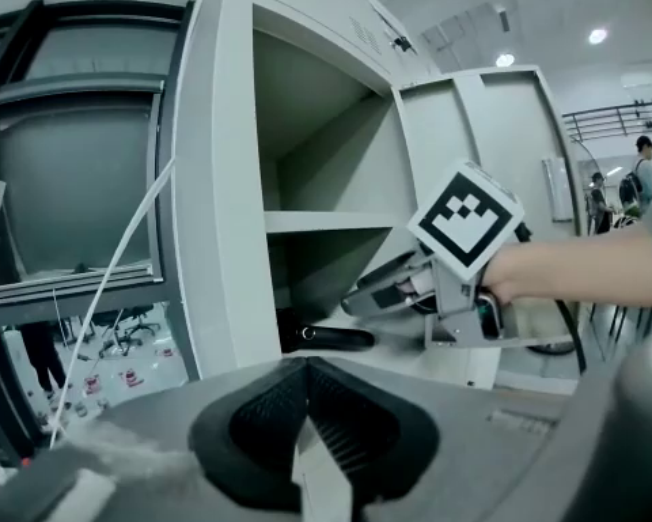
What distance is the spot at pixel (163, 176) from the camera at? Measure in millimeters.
around 368 millimeters
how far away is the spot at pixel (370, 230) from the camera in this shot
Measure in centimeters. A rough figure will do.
around 38 centimeters
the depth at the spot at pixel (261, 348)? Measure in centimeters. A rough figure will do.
around 12 centimeters
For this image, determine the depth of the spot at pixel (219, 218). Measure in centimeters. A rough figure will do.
around 10 centimeters
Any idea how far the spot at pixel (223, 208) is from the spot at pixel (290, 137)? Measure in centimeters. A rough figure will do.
around 42 centimeters
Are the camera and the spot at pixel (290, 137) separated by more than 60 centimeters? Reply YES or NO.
NO
